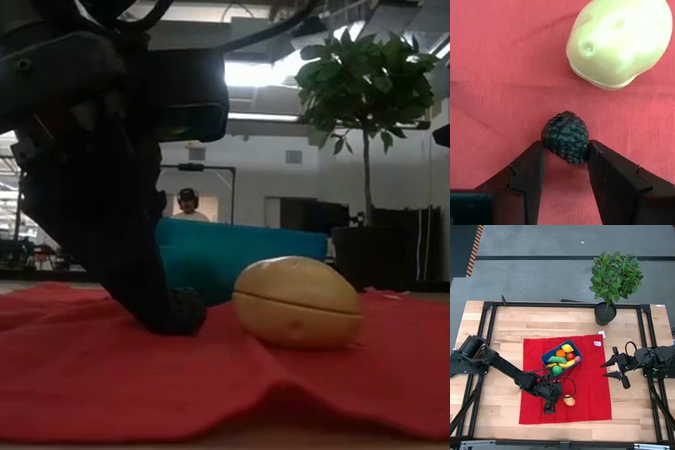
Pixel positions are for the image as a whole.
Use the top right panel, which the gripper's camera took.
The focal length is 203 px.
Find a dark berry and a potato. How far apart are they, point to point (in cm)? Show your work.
Dark berry: pixel (565, 137), depth ~ 10.0 cm
Potato: pixel (619, 41), depth ~ 9.1 cm
Difference across the image ~ 5.0 cm
Depth difference = 10.0 - 9.1 = 0.9 cm
Distance = sqrt(difference across the image**2 + depth difference**2) = sqrt(5.0**2 + 0.9**2) = 5.1 cm
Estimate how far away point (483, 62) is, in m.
0.115
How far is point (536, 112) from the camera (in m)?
0.115
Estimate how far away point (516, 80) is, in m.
0.116
